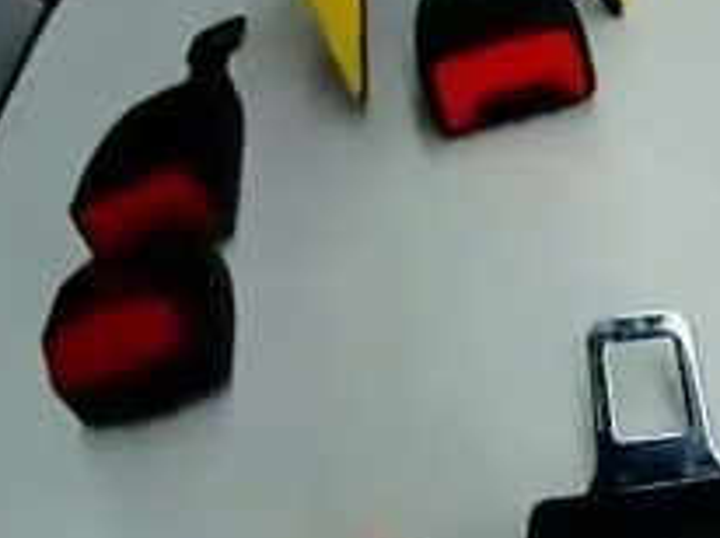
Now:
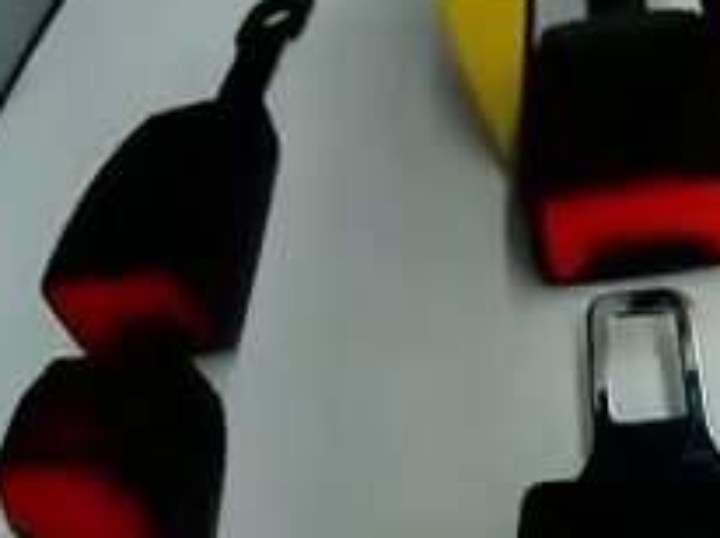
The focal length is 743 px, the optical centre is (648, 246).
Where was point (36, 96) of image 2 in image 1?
[12, 150]
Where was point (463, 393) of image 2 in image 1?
[412, 215]
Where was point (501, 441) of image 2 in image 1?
[445, 234]
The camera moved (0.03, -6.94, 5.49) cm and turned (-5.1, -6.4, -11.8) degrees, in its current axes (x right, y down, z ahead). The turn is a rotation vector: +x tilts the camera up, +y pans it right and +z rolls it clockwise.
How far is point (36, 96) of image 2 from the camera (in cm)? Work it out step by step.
Match in image 1: (12, 150)
Lens distortion: too large to triangulate
Depth ≈ 24.2 cm
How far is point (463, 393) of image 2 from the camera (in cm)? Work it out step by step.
Match in image 1: (412, 215)
Lens distortion: too large to triangulate
Depth ≈ 15.2 cm
